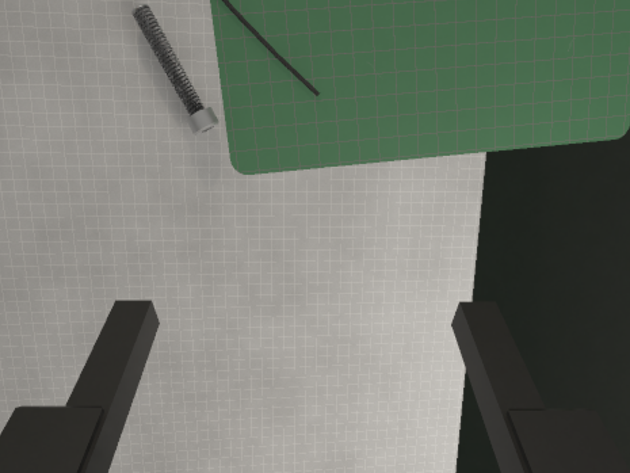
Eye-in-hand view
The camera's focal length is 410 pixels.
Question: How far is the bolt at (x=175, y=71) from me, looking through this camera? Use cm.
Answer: That's 25.1 centimetres.

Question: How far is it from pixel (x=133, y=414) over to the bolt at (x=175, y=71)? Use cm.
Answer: 25.1 centimetres

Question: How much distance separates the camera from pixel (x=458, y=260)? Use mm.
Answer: Looks like 316 millimetres.

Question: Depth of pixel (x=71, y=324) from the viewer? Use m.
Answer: 0.289 metres.

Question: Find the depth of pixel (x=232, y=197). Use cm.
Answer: Roughly 28.5 centimetres from the viewpoint.

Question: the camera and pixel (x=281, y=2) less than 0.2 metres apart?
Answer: No.

